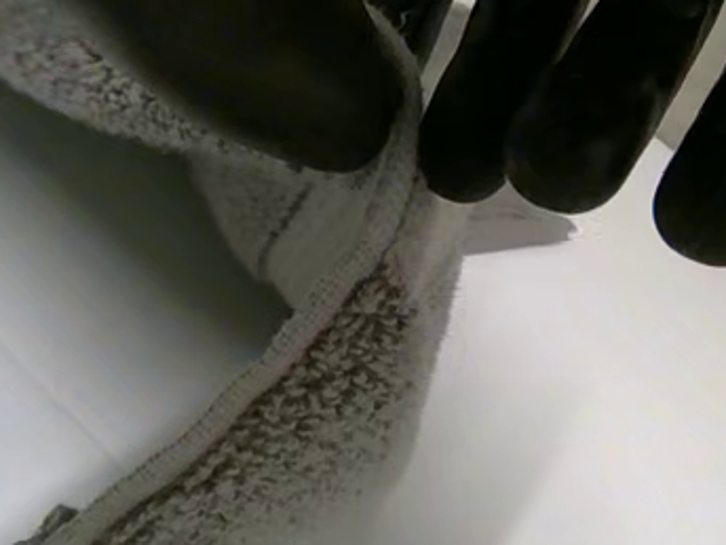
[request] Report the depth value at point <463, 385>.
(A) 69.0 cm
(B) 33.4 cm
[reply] (B)
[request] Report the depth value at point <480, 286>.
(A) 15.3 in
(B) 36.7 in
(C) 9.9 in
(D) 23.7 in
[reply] (A)
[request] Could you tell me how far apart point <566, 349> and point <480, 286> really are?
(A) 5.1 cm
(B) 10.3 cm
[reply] (A)
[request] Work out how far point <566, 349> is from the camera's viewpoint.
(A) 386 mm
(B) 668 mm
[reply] (A)
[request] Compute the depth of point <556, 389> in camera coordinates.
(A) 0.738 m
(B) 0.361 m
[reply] (B)
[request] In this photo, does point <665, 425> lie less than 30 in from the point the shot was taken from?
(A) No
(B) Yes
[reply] (B)
